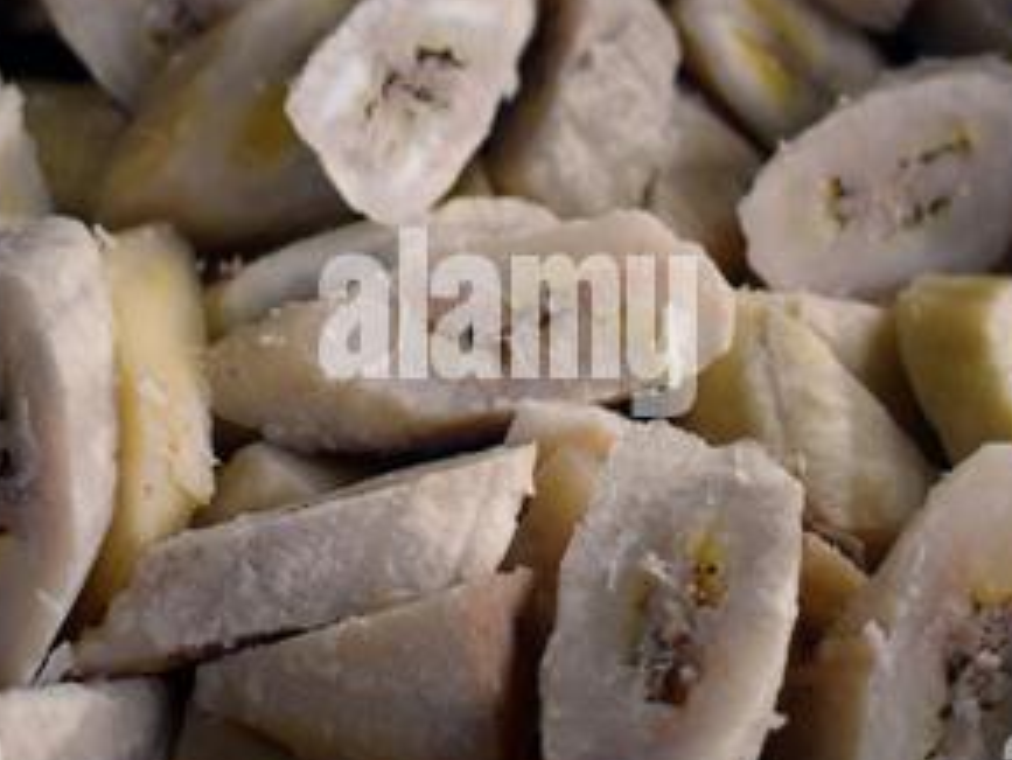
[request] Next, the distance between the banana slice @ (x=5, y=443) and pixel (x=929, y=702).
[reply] 107 mm.
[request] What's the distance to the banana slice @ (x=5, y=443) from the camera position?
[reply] 342 mm.
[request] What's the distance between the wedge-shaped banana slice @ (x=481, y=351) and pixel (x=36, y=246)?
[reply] 55 mm.
